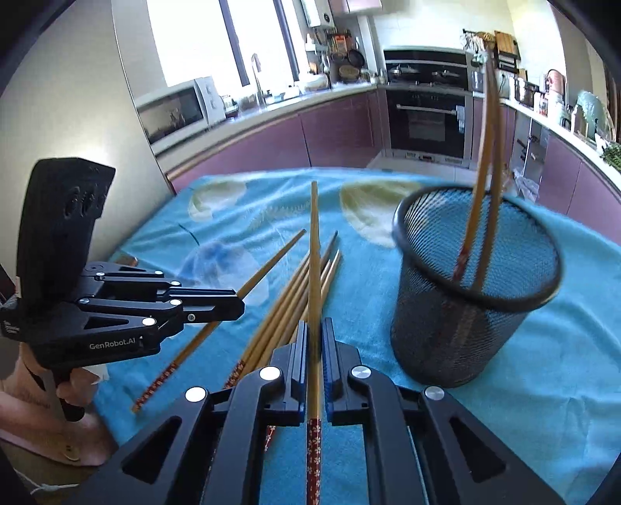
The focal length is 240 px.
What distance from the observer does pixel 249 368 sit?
0.159 metres

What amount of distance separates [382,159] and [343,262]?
7.648 ft

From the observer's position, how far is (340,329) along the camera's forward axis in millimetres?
177

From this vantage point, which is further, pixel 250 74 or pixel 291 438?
pixel 250 74

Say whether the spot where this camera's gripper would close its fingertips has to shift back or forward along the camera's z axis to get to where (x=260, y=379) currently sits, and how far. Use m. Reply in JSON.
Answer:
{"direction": "back", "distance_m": 0.053}

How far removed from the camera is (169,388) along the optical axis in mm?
159

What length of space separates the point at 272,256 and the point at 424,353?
182 millimetres

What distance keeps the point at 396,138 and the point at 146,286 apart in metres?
2.496

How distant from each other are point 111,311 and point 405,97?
8.067 feet

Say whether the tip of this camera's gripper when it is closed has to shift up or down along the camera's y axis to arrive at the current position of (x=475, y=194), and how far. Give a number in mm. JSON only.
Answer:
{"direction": "up", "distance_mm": 77}

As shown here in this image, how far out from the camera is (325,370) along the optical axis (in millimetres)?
87

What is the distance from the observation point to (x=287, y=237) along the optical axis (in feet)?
0.889

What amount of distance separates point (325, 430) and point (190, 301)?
11.9 cm

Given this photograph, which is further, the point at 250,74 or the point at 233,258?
the point at 250,74

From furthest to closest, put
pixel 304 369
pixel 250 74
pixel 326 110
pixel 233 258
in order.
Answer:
pixel 250 74 > pixel 326 110 > pixel 233 258 > pixel 304 369

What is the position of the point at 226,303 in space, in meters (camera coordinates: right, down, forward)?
(-0.057, 0.023, 0.151)

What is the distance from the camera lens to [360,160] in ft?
5.847

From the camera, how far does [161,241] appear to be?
0.336 meters

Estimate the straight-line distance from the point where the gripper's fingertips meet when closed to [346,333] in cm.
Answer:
5.2

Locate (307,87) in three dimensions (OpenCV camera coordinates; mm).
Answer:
(-32, -1549, 1603)

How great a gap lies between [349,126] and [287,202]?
1532mm

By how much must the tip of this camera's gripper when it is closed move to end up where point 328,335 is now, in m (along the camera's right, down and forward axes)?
(0.007, -0.006, -0.024)

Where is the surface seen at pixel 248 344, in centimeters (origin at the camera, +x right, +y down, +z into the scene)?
(-5.0, 6.0, 17.7)

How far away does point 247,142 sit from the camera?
0.776m

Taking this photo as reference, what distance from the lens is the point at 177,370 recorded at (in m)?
0.172

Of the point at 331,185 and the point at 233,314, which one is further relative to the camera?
the point at 331,185

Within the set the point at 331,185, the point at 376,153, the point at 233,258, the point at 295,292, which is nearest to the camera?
the point at 295,292
